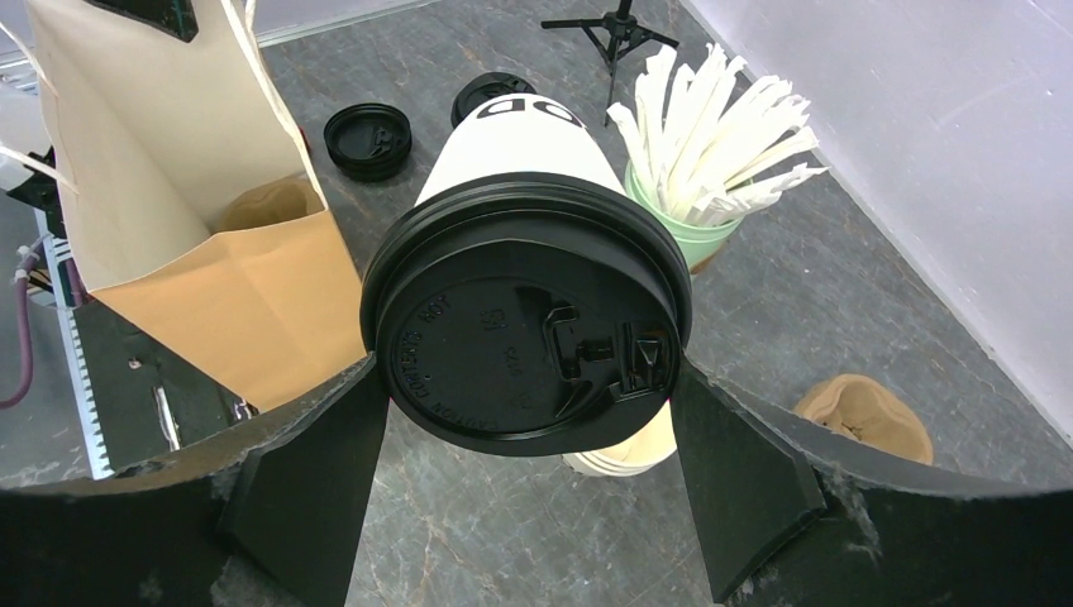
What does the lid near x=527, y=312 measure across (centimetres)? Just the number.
8.3

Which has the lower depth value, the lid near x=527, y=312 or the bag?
lid

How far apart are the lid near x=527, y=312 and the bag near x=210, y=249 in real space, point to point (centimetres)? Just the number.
21.0

